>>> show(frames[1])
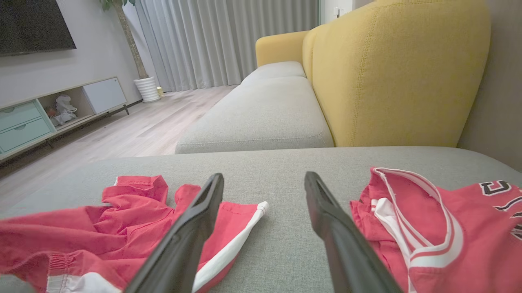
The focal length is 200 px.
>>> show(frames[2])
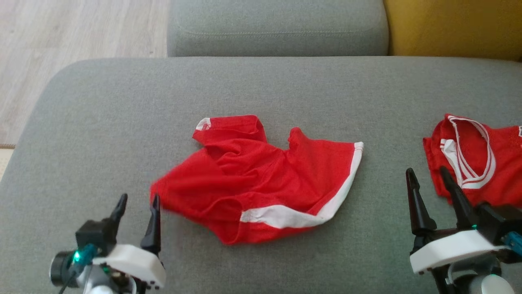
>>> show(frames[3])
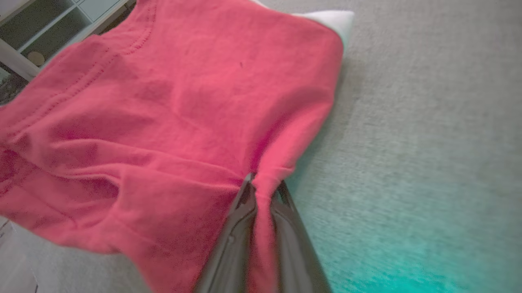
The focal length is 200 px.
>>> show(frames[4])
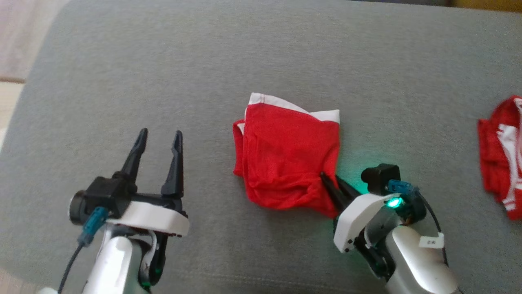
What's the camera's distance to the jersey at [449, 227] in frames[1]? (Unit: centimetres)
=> ~20.3 centimetres
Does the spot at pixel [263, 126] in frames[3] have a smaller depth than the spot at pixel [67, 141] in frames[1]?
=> Yes
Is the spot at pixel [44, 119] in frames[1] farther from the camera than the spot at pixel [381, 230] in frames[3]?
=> Yes
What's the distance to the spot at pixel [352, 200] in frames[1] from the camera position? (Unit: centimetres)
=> ~29.6 centimetres
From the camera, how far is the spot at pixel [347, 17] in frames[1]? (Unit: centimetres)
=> ~63.7 centimetres
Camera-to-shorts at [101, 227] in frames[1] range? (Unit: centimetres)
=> ~28.0 centimetres
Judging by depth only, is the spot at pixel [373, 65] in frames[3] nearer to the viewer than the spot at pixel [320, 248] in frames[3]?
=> No
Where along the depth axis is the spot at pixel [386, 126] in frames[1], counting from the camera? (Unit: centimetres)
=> ~51.6 centimetres
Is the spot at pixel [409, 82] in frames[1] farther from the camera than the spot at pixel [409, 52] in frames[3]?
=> Yes
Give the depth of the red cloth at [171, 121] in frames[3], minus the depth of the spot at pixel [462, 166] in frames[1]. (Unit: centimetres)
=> -23.2 centimetres
